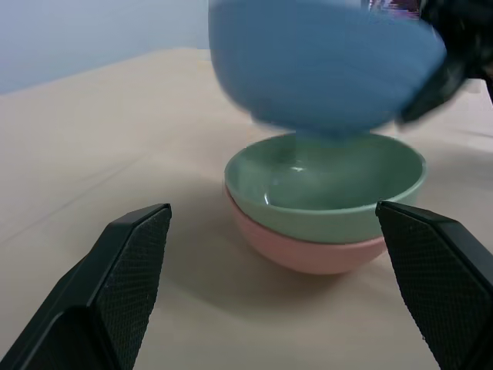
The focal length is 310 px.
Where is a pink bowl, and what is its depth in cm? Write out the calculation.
Position in the image: (306, 257)
Endpoints: (236, 222), (368, 262)
Size in pixels = sqrt((368 - 236)^2 + (262 - 222)^2) = 138 px
True size: about 8.3 cm
Distance = focal length * true size / size in pixels = 310 * 8.3 / 138 = 18.6 cm
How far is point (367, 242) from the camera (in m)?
0.163
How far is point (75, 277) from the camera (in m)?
0.060
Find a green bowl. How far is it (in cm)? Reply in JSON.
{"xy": [310, 189], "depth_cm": 26.3}
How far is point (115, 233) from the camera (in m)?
0.072
